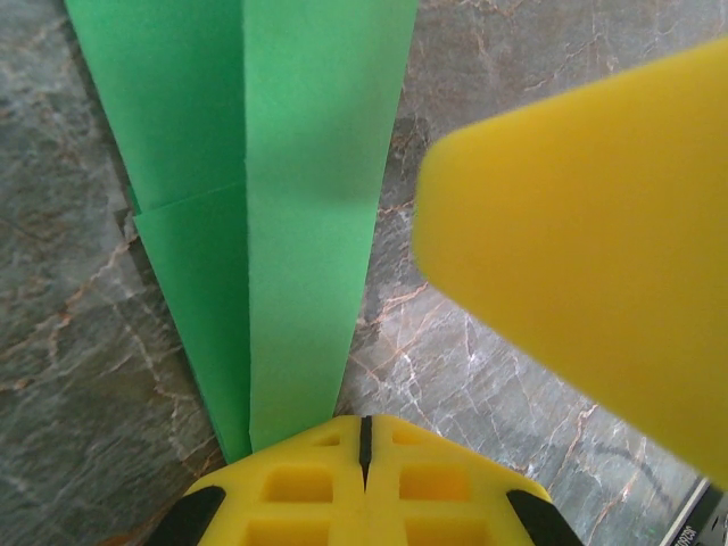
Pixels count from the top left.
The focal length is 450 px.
<question>Measure how far point x=381, y=120 and point x=602, y=284 are from each other. (in centimetres) Answer in JSON.</question>
<answer>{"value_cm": 6.0}</answer>
<question>distance from camera to point x=602, y=284, in centimetres? Answer in JSON.</question>
<answer>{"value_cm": 3.6}</answer>
<question>Which sits in front relative to the camera, point x=563, y=201 or point x=667, y=509? Answer in JSON.</question>
<answer>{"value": "point x=563, y=201"}</answer>
